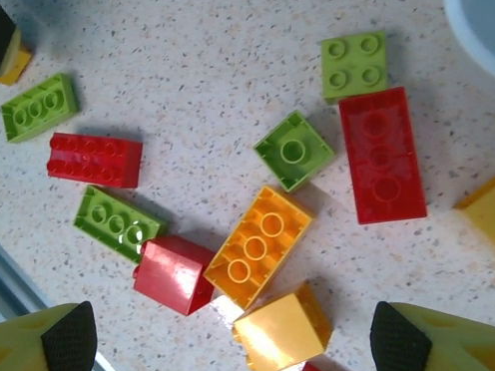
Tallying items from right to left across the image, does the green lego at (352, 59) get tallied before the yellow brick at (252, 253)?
Yes.
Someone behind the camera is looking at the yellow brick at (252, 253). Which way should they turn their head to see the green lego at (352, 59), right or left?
Right.
